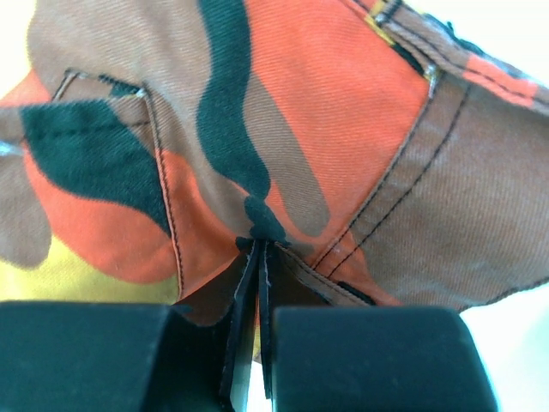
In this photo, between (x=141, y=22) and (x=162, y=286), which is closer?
(x=141, y=22)

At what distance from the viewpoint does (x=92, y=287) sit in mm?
132

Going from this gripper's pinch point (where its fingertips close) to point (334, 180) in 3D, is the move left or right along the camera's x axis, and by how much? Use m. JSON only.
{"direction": "right", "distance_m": 0.025}

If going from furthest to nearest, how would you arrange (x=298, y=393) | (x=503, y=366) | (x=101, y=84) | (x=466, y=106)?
(x=503, y=366) → (x=101, y=84) → (x=466, y=106) → (x=298, y=393)

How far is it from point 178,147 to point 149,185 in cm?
1.8

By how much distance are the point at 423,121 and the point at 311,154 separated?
0.033m

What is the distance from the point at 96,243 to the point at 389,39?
0.119 metres

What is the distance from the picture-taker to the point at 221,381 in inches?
2.47

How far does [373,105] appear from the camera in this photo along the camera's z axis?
0.095m

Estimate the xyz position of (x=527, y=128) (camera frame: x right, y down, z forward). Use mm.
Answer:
(67, -22, 89)

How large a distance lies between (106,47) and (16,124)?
44mm

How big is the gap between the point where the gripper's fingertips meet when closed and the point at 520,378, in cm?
13.9

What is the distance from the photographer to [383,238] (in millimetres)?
110

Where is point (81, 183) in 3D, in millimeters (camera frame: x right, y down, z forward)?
(-68, -10, 118)

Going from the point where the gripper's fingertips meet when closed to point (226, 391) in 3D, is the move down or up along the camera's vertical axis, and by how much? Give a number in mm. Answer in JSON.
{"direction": "down", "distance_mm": 19}

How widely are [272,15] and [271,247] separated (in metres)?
0.078

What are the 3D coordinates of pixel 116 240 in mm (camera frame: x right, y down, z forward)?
(-59, 11, 125)

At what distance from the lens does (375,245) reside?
112 millimetres

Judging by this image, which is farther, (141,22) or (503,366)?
(503,366)

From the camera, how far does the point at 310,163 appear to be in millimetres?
106

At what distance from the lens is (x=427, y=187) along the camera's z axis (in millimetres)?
98

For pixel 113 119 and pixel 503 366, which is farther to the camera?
pixel 503 366

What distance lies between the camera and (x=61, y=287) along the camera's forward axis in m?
0.132

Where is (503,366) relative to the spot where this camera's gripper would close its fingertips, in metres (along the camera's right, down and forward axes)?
(0.113, 0.057, 0.007)

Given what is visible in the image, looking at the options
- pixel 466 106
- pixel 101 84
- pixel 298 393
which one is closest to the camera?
pixel 298 393

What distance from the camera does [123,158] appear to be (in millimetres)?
117

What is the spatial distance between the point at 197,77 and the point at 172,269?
73 millimetres
